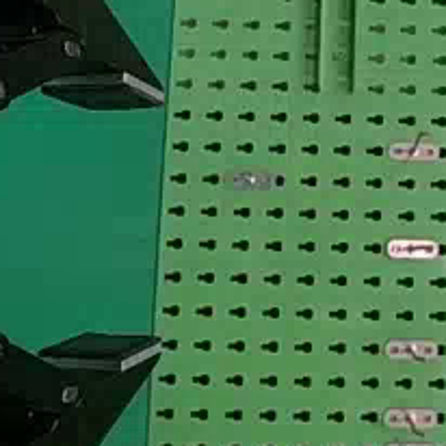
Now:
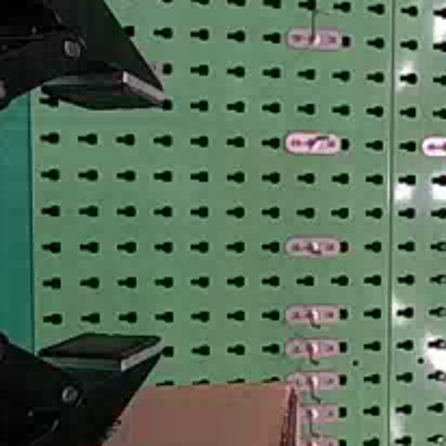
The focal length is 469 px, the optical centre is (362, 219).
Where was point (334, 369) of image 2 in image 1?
out of view
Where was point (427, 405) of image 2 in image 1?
out of view
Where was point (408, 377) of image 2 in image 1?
out of view
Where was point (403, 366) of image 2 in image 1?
out of view
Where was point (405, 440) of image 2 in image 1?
out of view
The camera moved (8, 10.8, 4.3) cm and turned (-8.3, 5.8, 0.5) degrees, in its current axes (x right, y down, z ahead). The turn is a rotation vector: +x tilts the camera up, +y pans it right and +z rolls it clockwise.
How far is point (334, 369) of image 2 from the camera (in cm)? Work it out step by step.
Match in image 1: out of view, so can't triangulate
Depth ≈ 75.6 cm
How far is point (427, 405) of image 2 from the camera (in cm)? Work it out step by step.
Match in image 1: out of view, so can't triangulate
Depth ≈ 77.7 cm
